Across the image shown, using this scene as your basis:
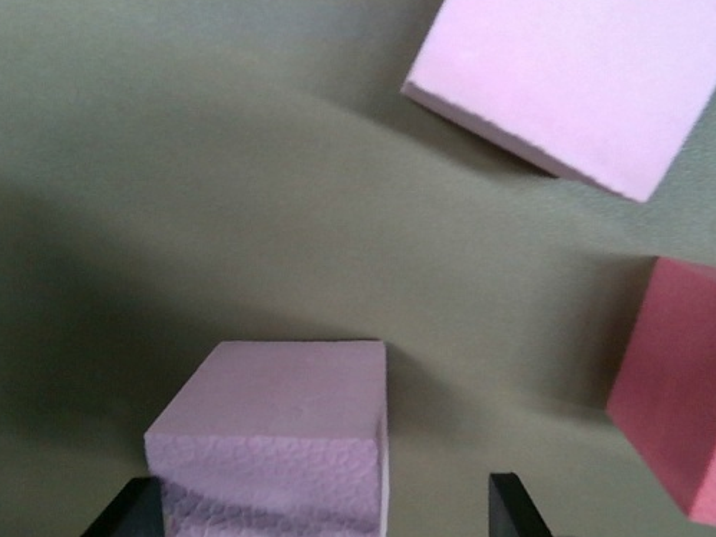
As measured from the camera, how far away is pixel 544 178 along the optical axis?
0.177 meters

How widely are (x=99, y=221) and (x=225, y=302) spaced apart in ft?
0.163

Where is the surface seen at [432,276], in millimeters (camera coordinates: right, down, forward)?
(25, 3, 186)

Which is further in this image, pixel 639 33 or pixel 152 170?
pixel 152 170

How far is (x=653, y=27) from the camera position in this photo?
0.110 metres

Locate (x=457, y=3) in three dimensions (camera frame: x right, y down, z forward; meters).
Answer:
(0.020, -0.053, 0.111)

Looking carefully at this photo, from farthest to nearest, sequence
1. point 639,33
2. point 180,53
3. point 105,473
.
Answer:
point 105,473 > point 180,53 > point 639,33

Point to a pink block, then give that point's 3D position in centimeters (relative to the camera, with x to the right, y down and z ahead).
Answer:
(281,477), at (-1.8, 5.0, 13.3)

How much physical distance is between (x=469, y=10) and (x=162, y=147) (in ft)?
0.359

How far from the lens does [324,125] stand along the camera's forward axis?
175mm

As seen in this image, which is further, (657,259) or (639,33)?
(657,259)

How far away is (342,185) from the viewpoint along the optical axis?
18.0cm

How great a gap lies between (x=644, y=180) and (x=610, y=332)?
0.279ft

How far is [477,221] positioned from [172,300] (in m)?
0.107

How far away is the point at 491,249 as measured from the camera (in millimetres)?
183

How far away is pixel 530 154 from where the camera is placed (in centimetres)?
13.7

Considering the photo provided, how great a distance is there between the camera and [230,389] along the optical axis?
0.158 meters

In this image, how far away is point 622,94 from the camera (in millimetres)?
113
